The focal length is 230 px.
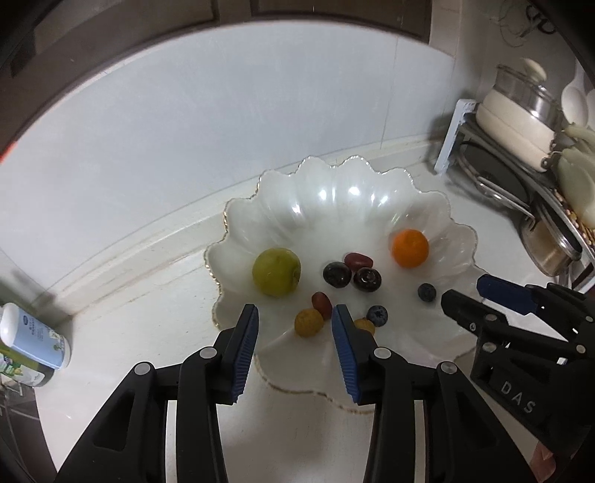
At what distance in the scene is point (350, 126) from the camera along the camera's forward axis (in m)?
0.277

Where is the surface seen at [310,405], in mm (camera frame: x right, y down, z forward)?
(15, 146, 182)

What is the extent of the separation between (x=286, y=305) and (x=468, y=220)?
1.100 feet

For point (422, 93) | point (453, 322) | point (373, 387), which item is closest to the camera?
point (373, 387)

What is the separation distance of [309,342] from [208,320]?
11.4 centimetres

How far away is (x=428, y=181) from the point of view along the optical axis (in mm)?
363

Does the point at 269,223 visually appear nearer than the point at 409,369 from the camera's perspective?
No

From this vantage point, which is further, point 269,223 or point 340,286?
point 269,223

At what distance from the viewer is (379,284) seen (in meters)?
0.229

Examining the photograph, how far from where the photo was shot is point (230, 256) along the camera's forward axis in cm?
21.9

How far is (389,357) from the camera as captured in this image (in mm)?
71

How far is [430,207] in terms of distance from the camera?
0.809 feet

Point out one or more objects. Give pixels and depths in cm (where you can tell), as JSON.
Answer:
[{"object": "white scalloped bowl", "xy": [334, 200], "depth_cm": 29.1}, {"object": "green fruit", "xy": [275, 271], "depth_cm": 20.9}, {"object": "small bottle", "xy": [33, 341]}, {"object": "yellow fruit", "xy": [309, 322], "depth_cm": 20.6}, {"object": "cream pot", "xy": [521, 122]}]

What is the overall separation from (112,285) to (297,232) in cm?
27.2

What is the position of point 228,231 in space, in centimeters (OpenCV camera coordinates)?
(-6.7, -2.1, 22.3)

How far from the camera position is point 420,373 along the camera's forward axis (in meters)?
0.063

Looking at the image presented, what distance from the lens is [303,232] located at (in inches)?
11.16

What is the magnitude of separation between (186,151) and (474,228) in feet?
1.418
